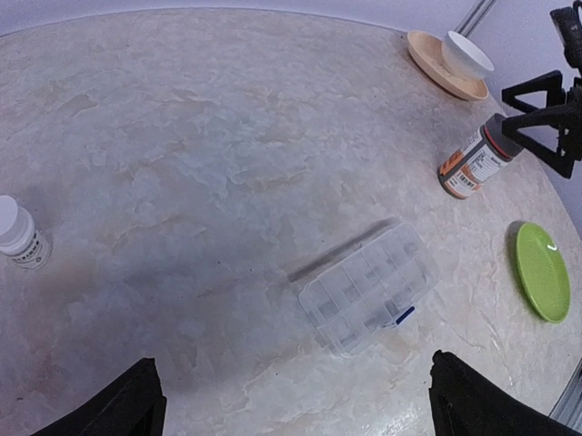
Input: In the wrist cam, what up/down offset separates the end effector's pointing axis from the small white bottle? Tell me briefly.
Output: Shift 0.015 m up to line up.
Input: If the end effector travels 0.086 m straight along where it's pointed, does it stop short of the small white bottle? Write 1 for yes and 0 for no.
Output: 0
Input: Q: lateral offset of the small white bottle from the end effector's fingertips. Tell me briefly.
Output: About 0.169 m left.
